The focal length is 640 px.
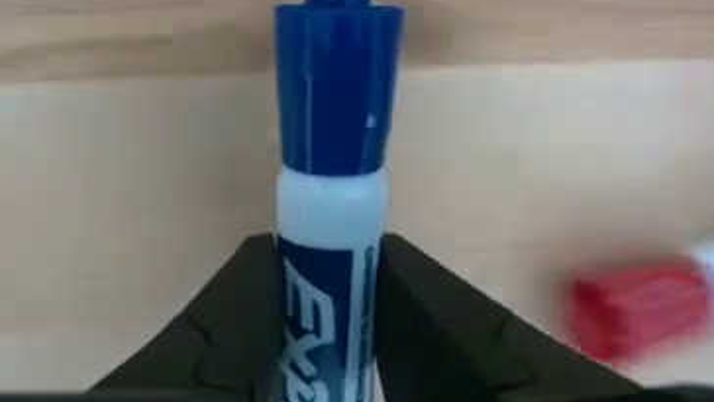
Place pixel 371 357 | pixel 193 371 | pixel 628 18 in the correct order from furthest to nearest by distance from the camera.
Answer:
pixel 628 18 → pixel 371 357 → pixel 193 371

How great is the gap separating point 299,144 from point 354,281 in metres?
0.021

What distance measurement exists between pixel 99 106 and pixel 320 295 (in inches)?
1.93

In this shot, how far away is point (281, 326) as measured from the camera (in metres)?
0.092

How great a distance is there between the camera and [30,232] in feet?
0.343

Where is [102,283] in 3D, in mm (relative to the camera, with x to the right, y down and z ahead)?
(-46, 15, 111)

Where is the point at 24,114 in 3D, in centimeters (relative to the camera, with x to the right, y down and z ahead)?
(-5.5, -1.4, 9.9)

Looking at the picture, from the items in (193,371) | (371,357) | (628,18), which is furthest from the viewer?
(628,18)

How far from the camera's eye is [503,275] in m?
0.136

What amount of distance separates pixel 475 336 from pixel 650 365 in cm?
9.8

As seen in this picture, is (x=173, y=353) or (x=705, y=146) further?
(x=705, y=146)

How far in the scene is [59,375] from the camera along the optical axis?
11.3 cm

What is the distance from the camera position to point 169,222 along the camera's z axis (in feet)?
0.366

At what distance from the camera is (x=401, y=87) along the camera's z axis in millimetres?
118

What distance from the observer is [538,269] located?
13.8 cm

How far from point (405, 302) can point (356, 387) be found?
22mm

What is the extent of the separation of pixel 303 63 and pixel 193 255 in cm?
4.6

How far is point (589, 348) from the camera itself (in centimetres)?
13.1

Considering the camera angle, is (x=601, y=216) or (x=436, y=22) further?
(x=601, y=216)

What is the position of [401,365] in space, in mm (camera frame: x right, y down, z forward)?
(5, 21, 86)

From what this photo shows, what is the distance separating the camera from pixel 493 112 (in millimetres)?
125

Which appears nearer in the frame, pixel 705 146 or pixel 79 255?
pixel 79 255

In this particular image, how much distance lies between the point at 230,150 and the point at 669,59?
0.089m
